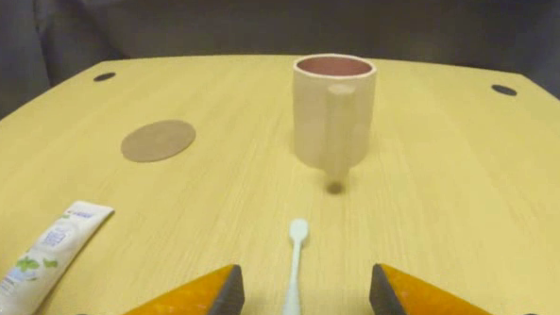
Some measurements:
delta depth the surface at x=281, y=28 vs the desktop @ x=502, y=197? Round it.
About 35 cm

